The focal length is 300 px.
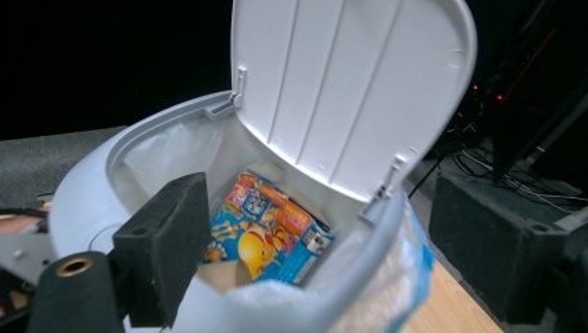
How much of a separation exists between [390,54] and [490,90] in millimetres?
1912

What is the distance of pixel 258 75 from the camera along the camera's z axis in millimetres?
241

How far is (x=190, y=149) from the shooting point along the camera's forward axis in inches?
10.23

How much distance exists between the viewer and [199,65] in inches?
54.11

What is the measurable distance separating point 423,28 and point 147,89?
1.420 m

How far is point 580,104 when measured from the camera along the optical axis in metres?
1.572

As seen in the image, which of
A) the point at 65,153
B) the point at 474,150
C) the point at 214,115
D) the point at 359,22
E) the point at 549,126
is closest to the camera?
the point at 359,22

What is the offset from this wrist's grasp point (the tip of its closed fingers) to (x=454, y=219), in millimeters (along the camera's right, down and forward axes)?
(37, 9, -28)

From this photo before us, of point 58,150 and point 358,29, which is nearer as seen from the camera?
point 358,29

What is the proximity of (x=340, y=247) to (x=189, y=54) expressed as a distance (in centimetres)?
133.7

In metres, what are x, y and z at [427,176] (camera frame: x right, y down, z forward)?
(0.745, 0.060, 1.668)

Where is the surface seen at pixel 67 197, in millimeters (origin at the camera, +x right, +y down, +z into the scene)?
(-126, 18, 166)

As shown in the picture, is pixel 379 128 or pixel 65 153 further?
pixel 65 153

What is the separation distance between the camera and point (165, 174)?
0.801 ft

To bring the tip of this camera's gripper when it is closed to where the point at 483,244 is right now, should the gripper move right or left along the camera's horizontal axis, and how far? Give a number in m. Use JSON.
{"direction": "right", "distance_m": 0.038}

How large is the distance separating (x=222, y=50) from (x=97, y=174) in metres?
1.329

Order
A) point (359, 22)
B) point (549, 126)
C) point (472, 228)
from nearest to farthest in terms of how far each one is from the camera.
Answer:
1. point (472, 228)
2. point (359, 22)
3. point (549, 126)

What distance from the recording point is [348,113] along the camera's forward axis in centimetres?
20.4

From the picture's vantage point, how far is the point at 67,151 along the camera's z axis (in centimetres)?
136.2

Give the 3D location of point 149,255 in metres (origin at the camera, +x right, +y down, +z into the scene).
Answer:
(-0.030, 0.018, 0.062)

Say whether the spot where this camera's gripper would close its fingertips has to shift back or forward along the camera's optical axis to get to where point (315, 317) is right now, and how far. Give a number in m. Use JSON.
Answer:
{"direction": "forward", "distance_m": 0.026}

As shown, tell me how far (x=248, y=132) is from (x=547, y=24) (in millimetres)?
1855

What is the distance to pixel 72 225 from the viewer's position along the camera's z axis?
15.4cm

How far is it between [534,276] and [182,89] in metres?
1.519

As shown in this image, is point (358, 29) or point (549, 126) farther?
point (549, 126)

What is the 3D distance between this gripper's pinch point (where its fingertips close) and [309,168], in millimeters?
135

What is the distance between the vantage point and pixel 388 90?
0.180m
